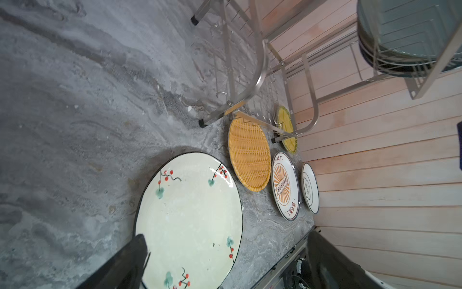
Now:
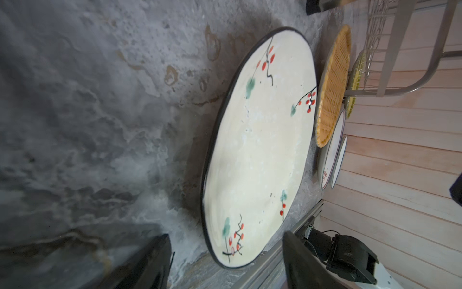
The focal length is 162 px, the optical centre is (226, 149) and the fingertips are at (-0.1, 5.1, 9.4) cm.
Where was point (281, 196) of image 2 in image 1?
[227, 242]
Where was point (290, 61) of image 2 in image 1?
[189, 164]
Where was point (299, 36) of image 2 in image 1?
[186, 154]
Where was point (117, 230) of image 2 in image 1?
out of view
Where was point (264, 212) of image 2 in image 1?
[210, 260]
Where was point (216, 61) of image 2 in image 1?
[138, 189]
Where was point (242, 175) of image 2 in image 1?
[174, 240]
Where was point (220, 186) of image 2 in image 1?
[154, 253]
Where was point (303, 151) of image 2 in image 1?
[235, 202]
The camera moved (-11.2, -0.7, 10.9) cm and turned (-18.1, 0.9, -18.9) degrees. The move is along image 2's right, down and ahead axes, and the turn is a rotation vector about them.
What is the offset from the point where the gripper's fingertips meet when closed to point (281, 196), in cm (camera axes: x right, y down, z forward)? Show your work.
Same point in image 1: (227, 242)
Lens distortion: small
Without the rotation = (227, 242) rotated by (18.1, -0.9, 18.9) degrees = (205, 179)
Shift in x = 205 - 281 = -76 px
Pixels from centre = 205 - 226 = -21 px
Depth = (focal length * move right - pixels from centre * move ahead) / shift = (162 * (-11.2) - (-21) * 10.9) / (-76) = (-1814.4 - (-228.9)) / (-76) = -1585.5 / (-76) = 20.9 cm
Right of the camera ≈ 7.1 cm
Down from the camera ≈ 5.6 cm
From the fingertips = (right, down, depth) - fingertips = (7.1, 5.6, 20.9) - (-0.1, 5.1, 9.4) = (7.2, 0.5, 11.5) cm
Would closing now pinch that exact spot? no
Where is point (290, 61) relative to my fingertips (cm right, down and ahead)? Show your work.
Same point in image 1: (189, 164)
Lens distortion: small
Without the rotation = (189, 164) rotated by (18.1, -0.9, 18.9) degrees = (191, 99)
Shift in x = 191 - 290 = -99 px
Pixels from centre = 191 - 226 = -35 px
Depth = (focal length * move right - pixels from centre * move ahead) / shift = (162 * (-11.2) - (-35) * 10.9) / (-99) = (-1814.4 - (-381.5)) / (-99) = -1432.9 / (-99) = 14.5 cm
Right of the camera ≈ 5.7 cm
Down from the camera ≈ -7.4 cm
From the fingertips = (right, down, depth) - fingertips = (5.7, -7.4, 14.5) - (-0.1, 5.1, 9.4) = (5.8, -12.5, 5.1) cm
Would closing now pinch that exact spot? no
